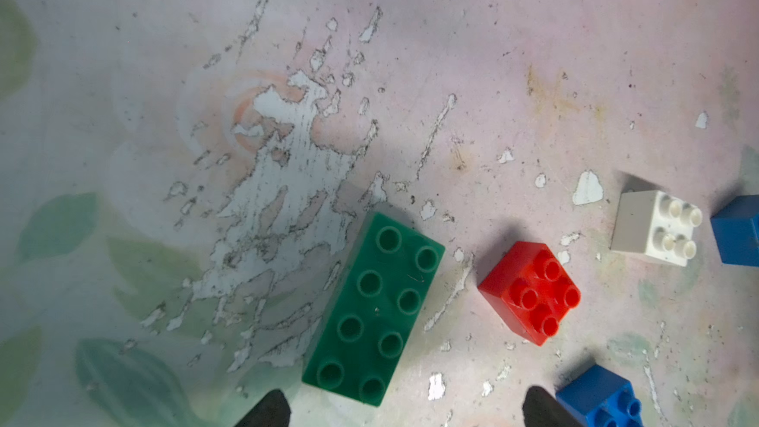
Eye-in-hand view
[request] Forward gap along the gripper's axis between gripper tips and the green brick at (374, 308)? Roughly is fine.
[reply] 2 cm
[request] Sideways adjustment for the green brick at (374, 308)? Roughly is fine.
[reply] Left 1 cm
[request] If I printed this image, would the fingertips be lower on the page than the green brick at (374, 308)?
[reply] Yes
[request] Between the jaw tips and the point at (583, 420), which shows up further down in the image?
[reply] The point at (583, 420)
